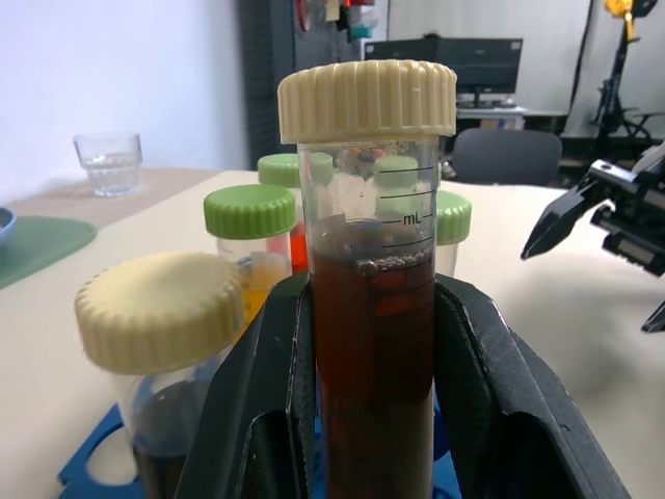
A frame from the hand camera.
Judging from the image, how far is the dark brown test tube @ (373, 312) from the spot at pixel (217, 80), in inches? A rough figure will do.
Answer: Looks like 40 in.
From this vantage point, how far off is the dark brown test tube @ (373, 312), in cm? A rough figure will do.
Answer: 8 cm, roughly.
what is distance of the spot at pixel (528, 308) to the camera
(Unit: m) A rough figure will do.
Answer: Estimated at 0.30 m.
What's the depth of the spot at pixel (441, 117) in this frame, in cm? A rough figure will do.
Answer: It's 7 cm away.
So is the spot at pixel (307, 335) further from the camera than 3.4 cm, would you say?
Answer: Yes.
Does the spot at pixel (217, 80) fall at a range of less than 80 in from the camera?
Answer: Yes.
